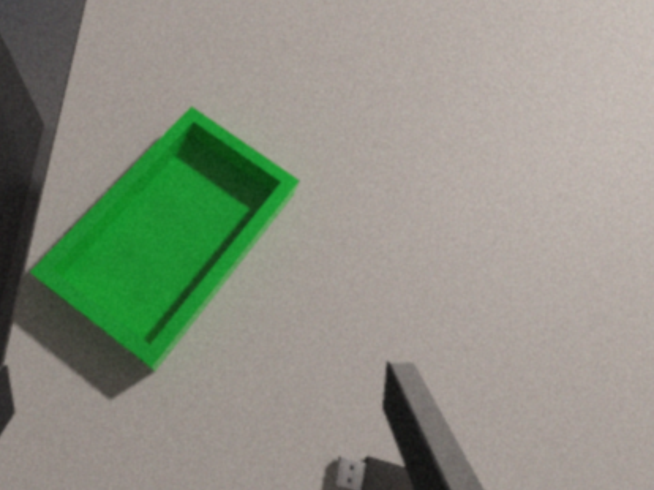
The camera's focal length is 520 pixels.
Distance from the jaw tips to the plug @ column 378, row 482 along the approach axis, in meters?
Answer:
0.08 meters
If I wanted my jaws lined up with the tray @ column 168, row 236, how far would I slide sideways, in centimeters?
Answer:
Left: 3 centimeters
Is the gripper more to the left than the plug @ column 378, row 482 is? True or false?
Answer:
True
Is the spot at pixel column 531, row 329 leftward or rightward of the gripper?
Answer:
Right
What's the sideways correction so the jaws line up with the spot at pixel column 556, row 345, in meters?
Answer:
Right: 0.17 meters
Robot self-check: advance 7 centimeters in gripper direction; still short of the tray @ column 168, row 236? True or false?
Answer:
True
